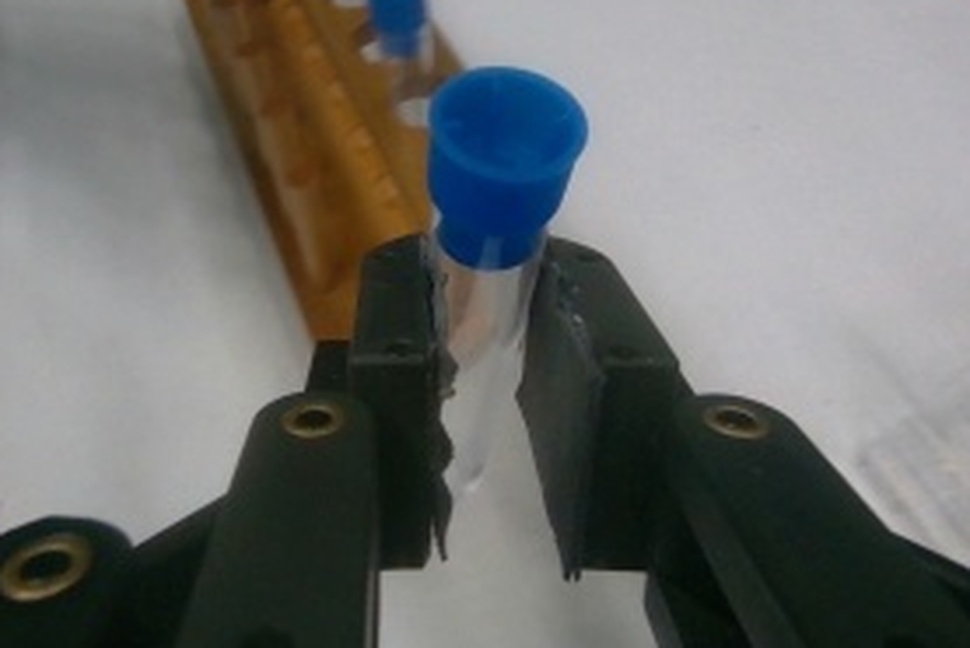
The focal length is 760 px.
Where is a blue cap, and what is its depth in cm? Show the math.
Location: (506, 148)
Opposite edges: (428, 163), (567, 173)
Size in the image = √((567 − 428)² + (173 − 163)²) = 139 px
Real size ≈ 1.2 cm
Depth = focal length × real size / size in the image = 760 × 1.2 / 139 = 6.6 cm
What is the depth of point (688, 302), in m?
0.280
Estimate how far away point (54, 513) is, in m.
0.239
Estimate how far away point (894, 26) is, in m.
0.369
